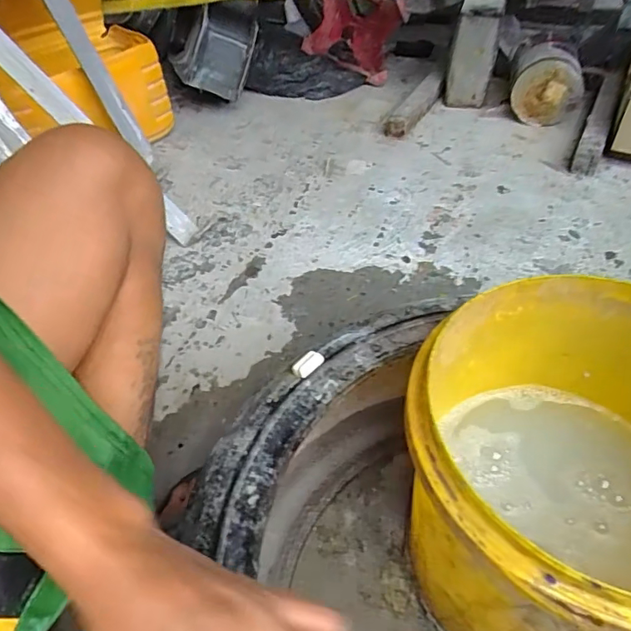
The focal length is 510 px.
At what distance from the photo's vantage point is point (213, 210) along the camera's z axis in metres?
1.161

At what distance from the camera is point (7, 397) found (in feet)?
0.892

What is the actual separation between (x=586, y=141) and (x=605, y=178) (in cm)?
9.4

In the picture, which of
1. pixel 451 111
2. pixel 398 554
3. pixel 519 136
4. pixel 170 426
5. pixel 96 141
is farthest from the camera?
pixel 451 111

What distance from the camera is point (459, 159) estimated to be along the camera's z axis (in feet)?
4.046

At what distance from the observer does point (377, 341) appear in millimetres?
527

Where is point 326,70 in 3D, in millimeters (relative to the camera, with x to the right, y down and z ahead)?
(34, -746, 1549)

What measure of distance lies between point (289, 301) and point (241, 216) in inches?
12.19

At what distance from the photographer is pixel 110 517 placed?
28.1cm

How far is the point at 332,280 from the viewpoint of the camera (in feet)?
3.140

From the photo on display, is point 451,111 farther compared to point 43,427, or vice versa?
point 451,111

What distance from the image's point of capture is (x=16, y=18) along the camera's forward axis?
45.41 inches

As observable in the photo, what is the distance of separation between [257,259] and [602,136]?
827 mm

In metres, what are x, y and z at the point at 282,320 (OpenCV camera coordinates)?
(-0.058, 0.008, 0.894)

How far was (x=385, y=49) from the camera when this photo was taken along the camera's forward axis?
1743 mm

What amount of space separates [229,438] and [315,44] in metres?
1.728

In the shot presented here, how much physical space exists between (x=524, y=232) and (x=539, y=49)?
607mm

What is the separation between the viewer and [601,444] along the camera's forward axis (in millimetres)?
516

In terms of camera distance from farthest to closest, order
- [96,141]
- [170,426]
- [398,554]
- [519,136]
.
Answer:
1. [519,136]
2. [170,426]
3. [398,554]
4. [96,141]

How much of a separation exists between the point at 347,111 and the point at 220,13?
1.493ft

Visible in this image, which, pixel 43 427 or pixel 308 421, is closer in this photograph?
pixel 43 427

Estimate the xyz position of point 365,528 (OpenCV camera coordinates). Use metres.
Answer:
(0.061, 0.261, 0.624)

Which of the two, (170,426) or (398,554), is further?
(170,426)
